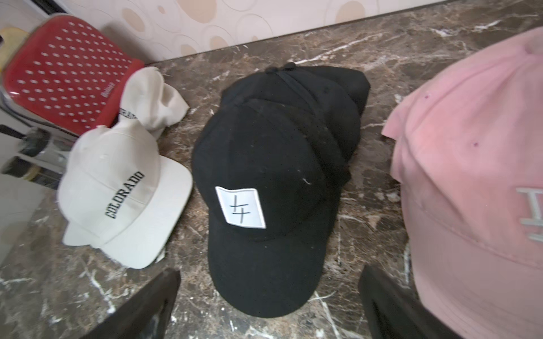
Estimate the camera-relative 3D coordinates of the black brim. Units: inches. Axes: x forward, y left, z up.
(8.5, 0.3, -4.4)
